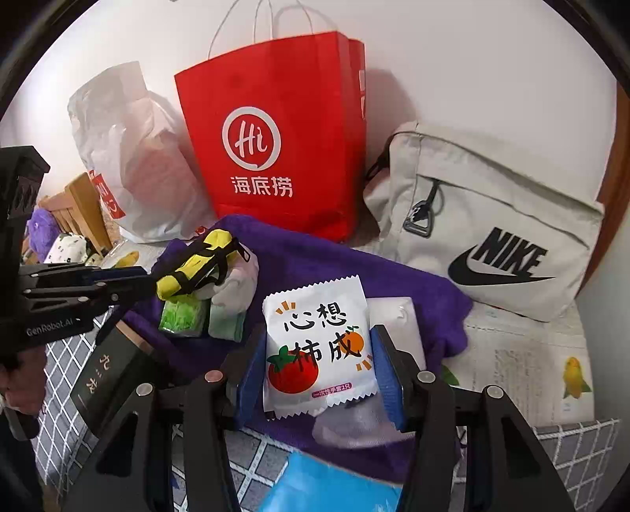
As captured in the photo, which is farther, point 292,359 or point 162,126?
point 162,126

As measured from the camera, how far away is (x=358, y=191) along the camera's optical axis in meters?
0.309

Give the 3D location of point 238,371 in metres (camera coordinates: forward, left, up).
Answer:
(0.077, 0.029, -0.037)

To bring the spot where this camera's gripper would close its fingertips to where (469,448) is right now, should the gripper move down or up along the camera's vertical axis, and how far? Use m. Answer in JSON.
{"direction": "down", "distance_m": 0.024}

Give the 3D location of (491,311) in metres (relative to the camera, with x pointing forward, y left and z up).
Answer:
(0.243, -0.213, -0.054)

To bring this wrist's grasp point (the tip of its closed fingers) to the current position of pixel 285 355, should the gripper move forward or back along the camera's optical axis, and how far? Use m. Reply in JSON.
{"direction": "back", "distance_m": 0.026}

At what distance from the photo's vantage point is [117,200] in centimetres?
27.3

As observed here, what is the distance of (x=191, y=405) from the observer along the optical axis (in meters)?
0.058

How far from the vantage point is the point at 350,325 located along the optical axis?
114 mm

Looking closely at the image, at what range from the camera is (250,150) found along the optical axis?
263mm

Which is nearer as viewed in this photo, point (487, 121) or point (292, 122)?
point (292, 122)

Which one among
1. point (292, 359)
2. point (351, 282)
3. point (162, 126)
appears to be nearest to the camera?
point (292, 359)

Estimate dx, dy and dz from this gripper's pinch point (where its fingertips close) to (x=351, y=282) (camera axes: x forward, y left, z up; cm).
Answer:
(0.2, -1.6, 2.9)

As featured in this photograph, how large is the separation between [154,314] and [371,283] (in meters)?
0.263

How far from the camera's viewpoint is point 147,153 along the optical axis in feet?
0.873

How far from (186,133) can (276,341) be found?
1.550 ft

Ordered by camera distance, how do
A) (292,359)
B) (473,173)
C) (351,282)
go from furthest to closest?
(473,173) → (351,282) → (292,359)

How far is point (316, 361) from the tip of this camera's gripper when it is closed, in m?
0.028

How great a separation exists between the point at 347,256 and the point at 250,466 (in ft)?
0.800

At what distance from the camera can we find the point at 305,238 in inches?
11.88

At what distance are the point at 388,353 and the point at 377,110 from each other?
339mm

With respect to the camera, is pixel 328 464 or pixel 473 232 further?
pixel 473 232

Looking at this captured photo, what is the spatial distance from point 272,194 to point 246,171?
0.152ft

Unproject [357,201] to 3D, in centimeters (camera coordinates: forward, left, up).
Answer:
(31.3, -5.0, 8.8)

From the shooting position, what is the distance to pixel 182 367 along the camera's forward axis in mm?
184

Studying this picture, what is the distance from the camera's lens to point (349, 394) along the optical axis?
0.096 meters

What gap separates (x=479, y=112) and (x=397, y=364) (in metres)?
0.365
